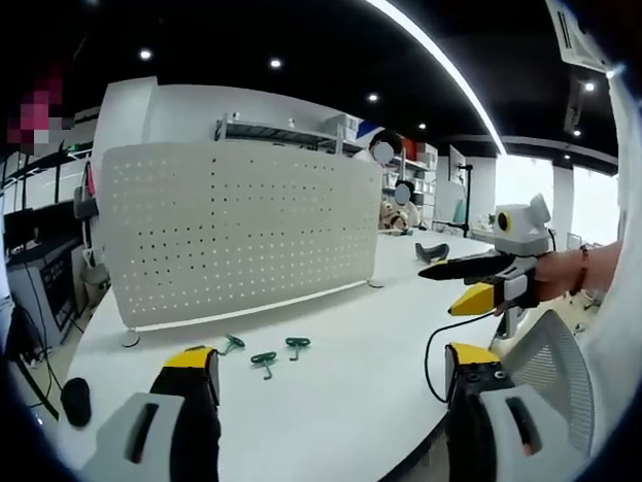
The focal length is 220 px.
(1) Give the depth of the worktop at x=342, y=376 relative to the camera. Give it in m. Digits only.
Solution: 0.29
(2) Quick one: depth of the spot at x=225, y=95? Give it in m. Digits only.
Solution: 2.21
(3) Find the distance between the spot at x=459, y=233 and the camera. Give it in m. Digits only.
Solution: 2.02
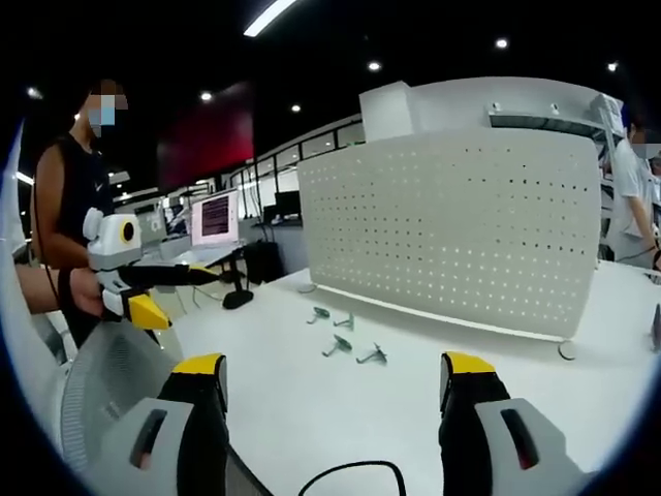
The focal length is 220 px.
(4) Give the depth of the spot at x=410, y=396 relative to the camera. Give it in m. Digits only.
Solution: 0.24
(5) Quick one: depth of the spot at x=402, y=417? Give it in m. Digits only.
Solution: 0.21
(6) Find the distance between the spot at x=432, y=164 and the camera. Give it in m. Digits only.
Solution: 0.34
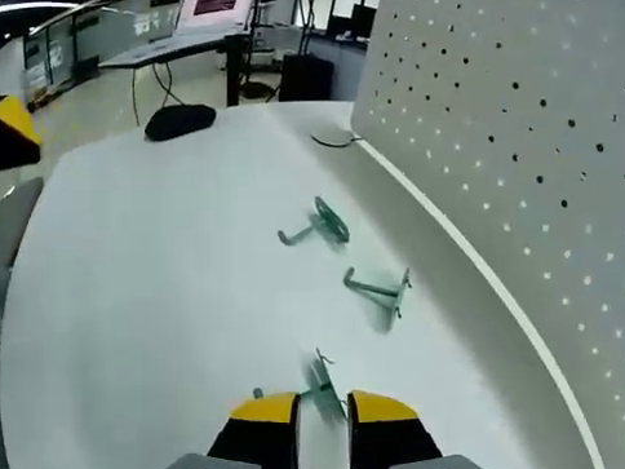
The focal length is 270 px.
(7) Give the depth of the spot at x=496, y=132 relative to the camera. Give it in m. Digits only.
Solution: 0.17
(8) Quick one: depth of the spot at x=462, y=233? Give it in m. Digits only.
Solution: 0.22
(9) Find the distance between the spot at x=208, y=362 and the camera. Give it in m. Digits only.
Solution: 0.13
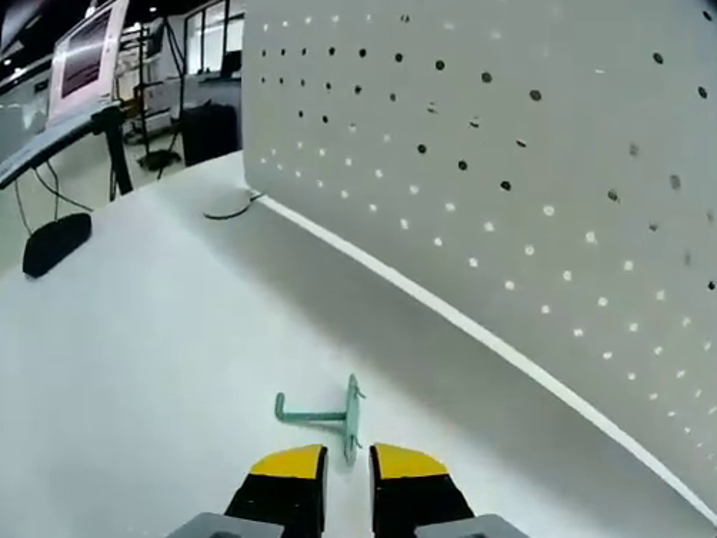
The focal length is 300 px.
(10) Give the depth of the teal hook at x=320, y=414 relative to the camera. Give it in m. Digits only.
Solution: 0.13
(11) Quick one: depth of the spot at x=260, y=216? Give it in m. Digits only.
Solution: 0.27
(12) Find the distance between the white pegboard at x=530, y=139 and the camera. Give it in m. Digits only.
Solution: 0.12
